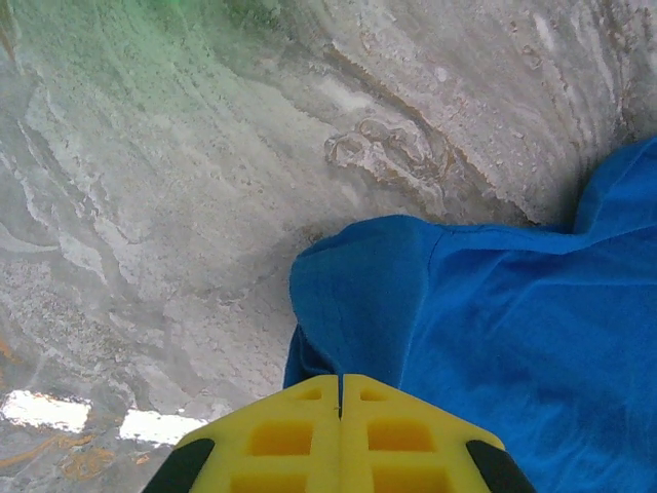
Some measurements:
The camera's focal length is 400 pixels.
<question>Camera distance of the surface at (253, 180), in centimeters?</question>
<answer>The camera is 24.4 centimeters from the surface at (253, 180).</answer>
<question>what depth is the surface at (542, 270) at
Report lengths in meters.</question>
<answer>It's about 0.334 meters away.</answer>
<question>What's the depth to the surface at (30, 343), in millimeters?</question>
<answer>It's about 204 millimeters away.</answer>
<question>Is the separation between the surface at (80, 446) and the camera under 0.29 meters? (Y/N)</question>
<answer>Y</answer>
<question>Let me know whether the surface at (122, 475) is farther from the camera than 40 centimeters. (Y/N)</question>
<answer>N</answer>
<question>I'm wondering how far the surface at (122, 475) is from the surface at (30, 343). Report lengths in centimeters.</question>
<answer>Around 8.9 centimeters, point to point.</answer>
